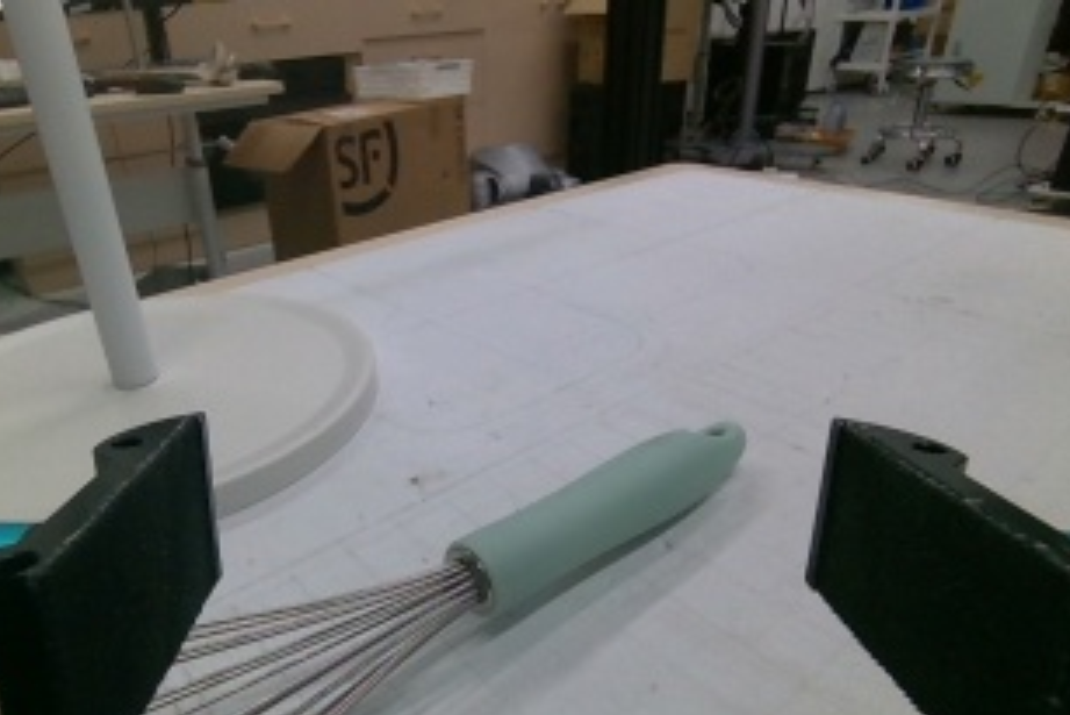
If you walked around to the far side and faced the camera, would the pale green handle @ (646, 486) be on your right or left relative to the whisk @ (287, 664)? left
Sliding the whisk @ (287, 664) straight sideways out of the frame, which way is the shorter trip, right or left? left
